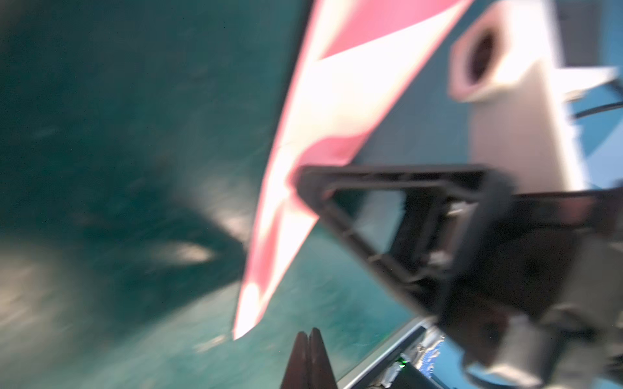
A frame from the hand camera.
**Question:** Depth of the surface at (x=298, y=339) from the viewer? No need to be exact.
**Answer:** 8cm

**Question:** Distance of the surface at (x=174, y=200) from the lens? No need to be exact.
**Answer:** 8cm

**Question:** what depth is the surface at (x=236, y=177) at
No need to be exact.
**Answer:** 9cm

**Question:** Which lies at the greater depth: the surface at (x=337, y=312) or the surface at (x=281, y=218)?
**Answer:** The surface at (x=337, y=312)

